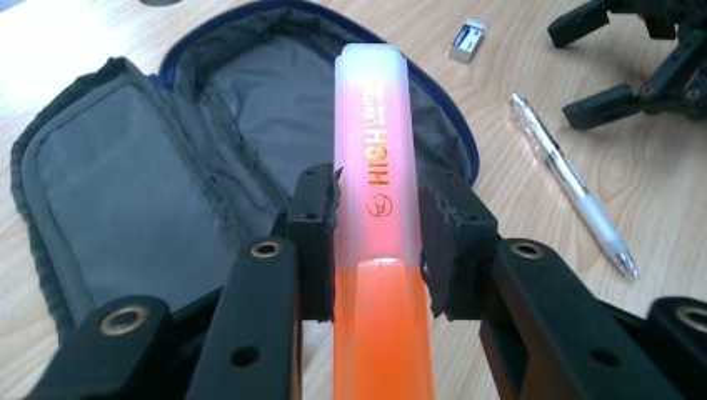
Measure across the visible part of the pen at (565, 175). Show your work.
Actual span ≈ 14.4 cm
Edge pixels: (511, 97), (636, 277)
Span in the image = √((636 - 511)² + (277 - 97)²) = 219 px
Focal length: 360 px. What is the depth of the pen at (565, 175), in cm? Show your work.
Depth = focal length × actual span / span in the image = 360 × 14.4 / 219 = 23.7 cm
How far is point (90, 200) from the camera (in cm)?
19.9
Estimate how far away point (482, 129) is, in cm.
26.3
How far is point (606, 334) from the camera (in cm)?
5.3
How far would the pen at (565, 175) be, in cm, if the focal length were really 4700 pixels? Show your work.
Depth = focal length × actual span / span in the image = 4700 × 14.4 / 219 = 309.0 cm
